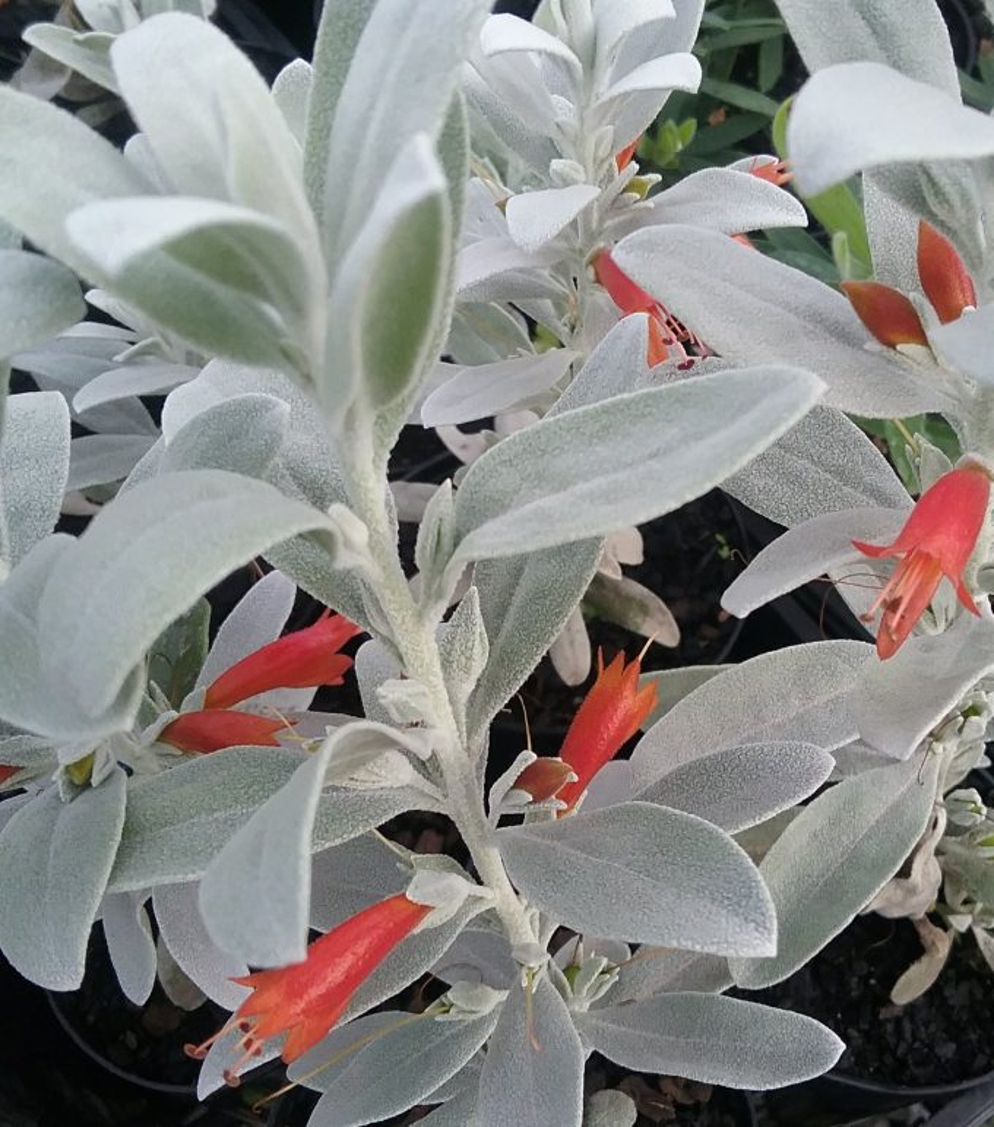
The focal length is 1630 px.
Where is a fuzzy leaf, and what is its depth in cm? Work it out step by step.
Position in the image: (623, 459)
Edge pixels: (459, 524), (819, 383)
Span in the image = sqrt((819 - 459)^2 + (524 - 383)^2) = 387 px
Physical span ≈ 3.9 cm
Distance from the camera = focal length * physical span / span in the image = 1630 * 3.9 / 387 = 16.4 cm
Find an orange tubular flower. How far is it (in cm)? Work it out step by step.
Position in the image: (315, 984)
Edge pixels: (195, 1057), (426, 905)
Span in the image = sqrt((426 - 195)^2 + (1057 - 905)^2) = 277 px
Physical span ≈ 3.3 cm
Distance from the camera = focal length * physical span / span in the image = 1630 * 3.3 / 277 = 19.4 cm
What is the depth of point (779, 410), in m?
0.157
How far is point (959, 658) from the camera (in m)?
0.207
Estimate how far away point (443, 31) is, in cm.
15.4
